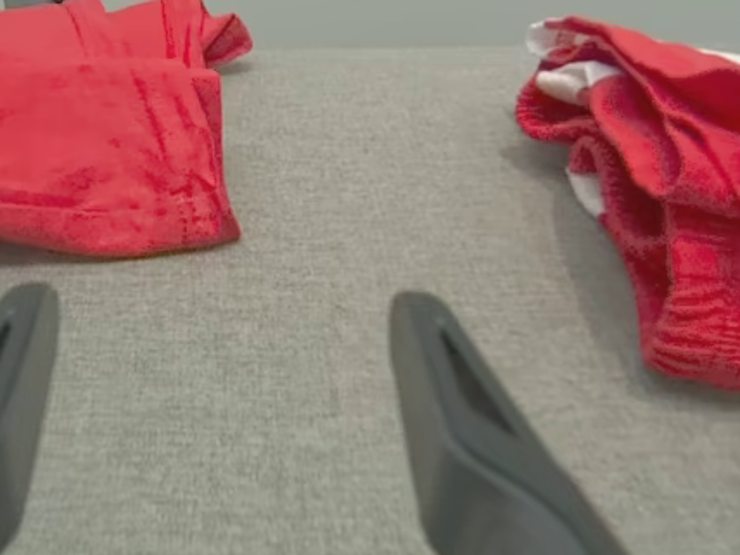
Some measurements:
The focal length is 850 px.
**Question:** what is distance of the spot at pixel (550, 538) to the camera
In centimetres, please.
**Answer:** 7.8 centimetres

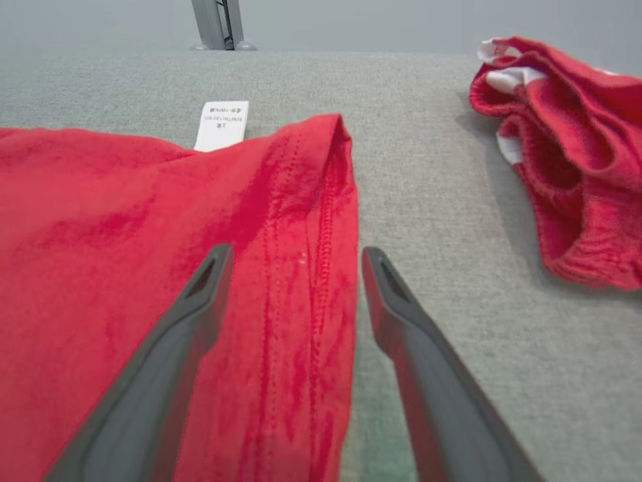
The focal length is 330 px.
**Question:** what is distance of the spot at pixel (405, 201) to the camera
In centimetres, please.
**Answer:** 15.4 centimetres

